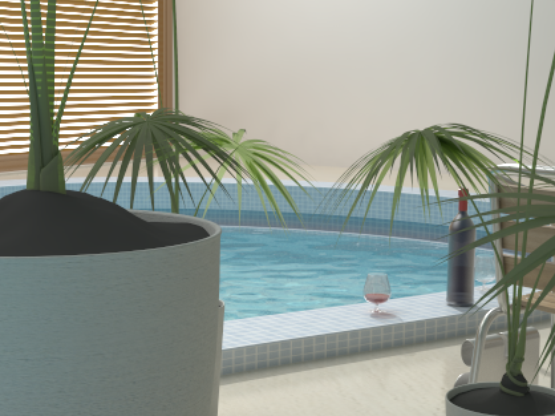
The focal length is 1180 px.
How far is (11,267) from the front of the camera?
1875 millimetres

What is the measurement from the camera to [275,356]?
3761 mm

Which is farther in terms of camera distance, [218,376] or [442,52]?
[442,52]

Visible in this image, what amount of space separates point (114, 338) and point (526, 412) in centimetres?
78

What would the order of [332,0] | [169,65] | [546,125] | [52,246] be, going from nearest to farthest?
[52,246], [546,125], [332,0], [169,65]

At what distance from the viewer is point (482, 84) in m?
10.5

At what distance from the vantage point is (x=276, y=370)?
3717mm

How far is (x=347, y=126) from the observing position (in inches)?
442

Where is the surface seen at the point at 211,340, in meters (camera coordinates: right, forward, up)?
(-0.12, 2.16, -0.24)

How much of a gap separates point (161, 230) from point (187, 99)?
32.9 feet

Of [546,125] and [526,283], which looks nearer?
[526,283]

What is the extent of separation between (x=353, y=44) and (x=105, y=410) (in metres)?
9.40

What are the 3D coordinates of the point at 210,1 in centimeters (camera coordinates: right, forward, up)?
(-67, 1191, 207)

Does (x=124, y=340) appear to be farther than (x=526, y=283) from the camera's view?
No

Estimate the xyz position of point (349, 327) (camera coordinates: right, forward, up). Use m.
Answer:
(0.24, 3.96, -0.40)

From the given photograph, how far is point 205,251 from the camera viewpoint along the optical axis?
6.85ft

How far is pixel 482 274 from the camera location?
15.1 feet

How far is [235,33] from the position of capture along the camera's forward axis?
38.7ft

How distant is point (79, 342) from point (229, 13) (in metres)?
10.1

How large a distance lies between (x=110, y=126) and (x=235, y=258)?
472cm

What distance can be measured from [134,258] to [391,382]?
179 centimetres

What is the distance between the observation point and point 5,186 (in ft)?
27.7

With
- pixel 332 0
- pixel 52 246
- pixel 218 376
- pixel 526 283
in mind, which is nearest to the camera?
pixel 52 246
